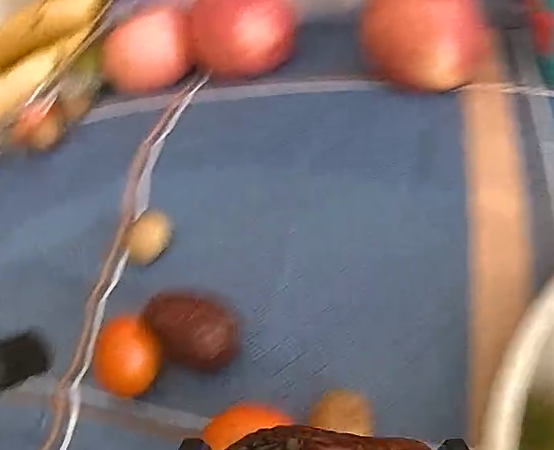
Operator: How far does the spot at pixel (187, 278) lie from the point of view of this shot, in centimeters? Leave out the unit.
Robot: 25.1
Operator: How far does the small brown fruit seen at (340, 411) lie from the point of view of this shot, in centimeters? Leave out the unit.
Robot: 17.0
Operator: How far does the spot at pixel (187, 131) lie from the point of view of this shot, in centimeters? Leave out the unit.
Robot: 32.3
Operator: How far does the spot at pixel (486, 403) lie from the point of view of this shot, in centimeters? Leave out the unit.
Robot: 17.5
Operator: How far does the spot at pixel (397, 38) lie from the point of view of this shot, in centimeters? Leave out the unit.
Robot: 26.7
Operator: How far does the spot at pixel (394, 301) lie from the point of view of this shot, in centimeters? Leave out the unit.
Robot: 21.1
